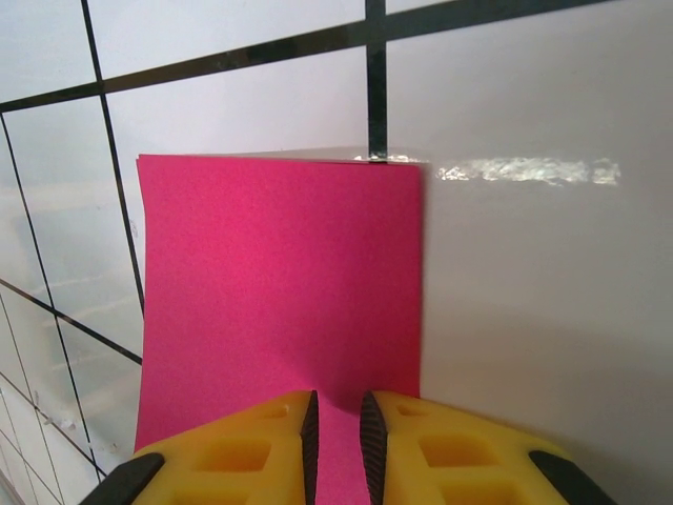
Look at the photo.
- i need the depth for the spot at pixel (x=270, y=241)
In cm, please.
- 9.7 cm
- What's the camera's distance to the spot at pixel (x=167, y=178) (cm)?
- 11.7 cm
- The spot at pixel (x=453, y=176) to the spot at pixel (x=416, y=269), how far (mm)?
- 18 mm
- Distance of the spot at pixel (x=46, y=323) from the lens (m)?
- 0.229 m
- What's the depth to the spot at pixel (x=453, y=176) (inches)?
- 2.6 in
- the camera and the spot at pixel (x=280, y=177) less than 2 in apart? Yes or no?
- no
